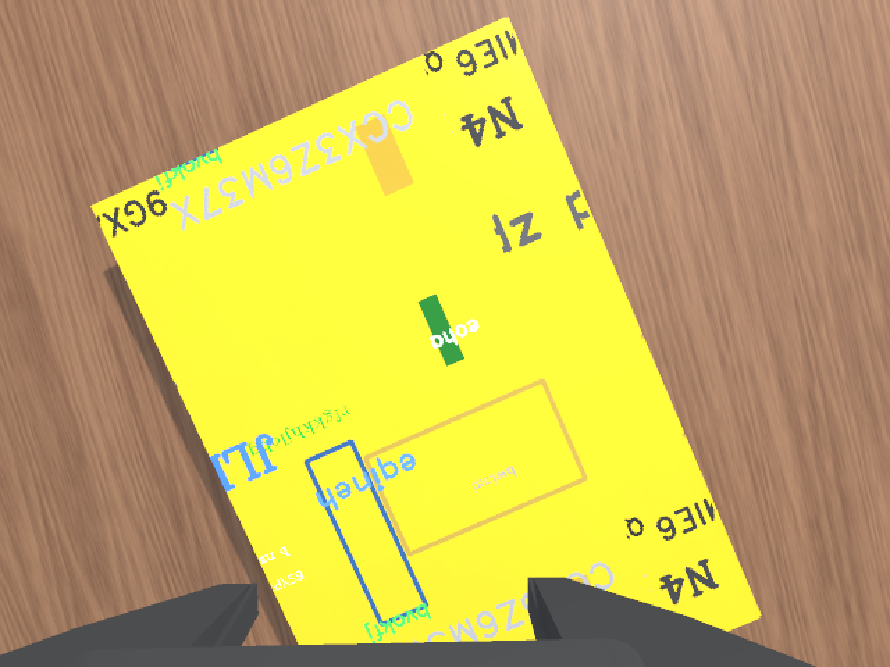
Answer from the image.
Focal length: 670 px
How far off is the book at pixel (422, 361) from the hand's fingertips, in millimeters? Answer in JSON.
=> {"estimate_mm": 81}
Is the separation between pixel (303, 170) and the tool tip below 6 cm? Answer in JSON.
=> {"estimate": false}
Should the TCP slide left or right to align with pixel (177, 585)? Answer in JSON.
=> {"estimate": "left"}
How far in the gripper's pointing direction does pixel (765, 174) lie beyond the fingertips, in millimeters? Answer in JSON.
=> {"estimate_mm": 99}
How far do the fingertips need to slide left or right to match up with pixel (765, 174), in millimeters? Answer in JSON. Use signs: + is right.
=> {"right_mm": 114}
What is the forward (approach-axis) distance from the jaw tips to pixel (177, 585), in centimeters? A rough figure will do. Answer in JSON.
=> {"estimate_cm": 10}
